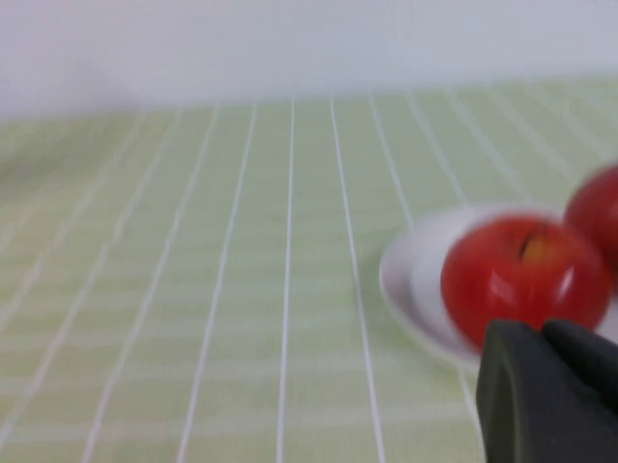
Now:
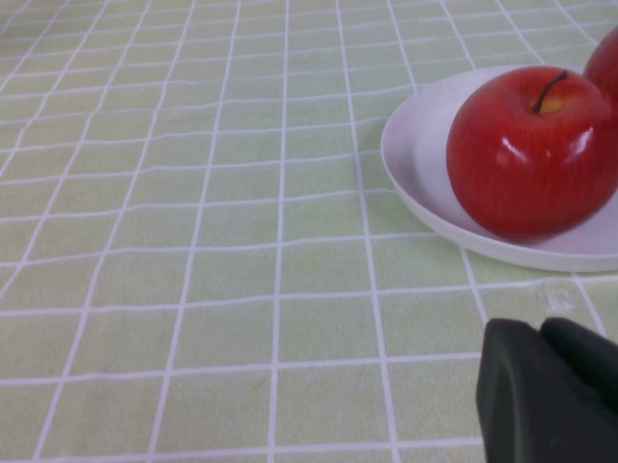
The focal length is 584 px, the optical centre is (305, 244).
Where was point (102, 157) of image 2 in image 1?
[117, 282]
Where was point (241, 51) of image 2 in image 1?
[250, 185]
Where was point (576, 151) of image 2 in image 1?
[560, 288]
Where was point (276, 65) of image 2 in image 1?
[281, 198]
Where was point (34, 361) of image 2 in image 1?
out of view
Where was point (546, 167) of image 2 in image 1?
[531, 297]
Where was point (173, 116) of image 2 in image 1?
[185, 244]
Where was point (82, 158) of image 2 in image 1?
[97, 283]
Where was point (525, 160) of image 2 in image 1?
[513, 295]
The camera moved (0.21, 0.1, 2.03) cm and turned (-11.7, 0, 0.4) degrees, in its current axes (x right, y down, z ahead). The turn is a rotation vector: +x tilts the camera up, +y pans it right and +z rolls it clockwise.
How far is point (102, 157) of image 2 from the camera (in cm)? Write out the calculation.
In image 1: (117, 282)
Lens distortion: small
With the camera's turn undone = (117, 282) rotated by (11.7, 0, -0.4) degrees = (115, 163)
Parallax in x = 115 - 102 = 13 px
Pixels from centre = 115 - 305 = -190 px
Depth = (focal length * move right - pixels from centre * move ahead) / parallax = (584 * 0.21 - (-190) * 2.03) / 13 = (122.64 - (-385.7)) / 13 = 508.34 / 13 = 39.1 cm
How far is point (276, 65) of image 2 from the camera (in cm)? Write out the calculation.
In image 1: (281, 198)
Lens distortion: small
With the camera's turn undone = (281, 198) rotated by (11.7, 0, -0.4) degrees = (279, 74)
Parallax in y = 74 - 65 = 9 px, too small to triangulate
Depth: about 48.2 cm
